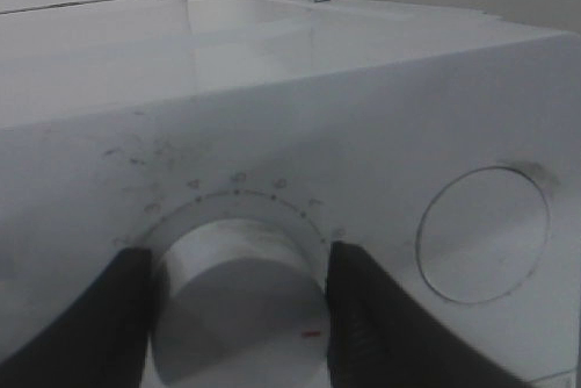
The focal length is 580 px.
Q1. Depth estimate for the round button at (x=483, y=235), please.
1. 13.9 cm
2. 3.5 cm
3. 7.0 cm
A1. 1. 13.9 cm

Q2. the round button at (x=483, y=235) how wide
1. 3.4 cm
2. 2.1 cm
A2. 1. 3.4 cm

